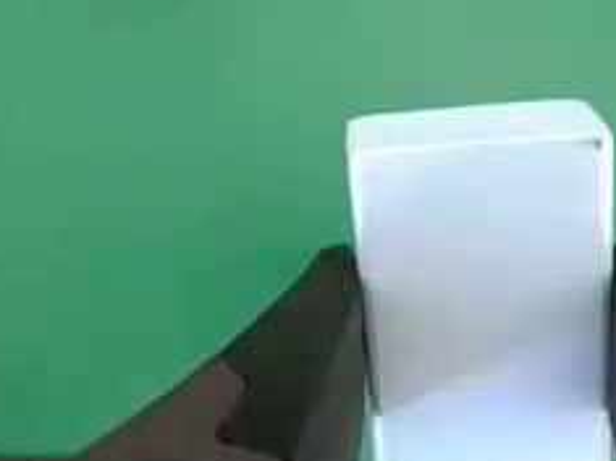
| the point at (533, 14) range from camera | 20.2 cm. |
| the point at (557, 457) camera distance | 10.5 cm. |
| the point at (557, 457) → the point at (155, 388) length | 12.0 cm. |
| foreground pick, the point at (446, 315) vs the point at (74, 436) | The point at (446, 315). |
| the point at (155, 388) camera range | 20.6 cm. |
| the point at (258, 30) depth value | 20.2 cm. |
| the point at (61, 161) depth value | 20.4 cm. |
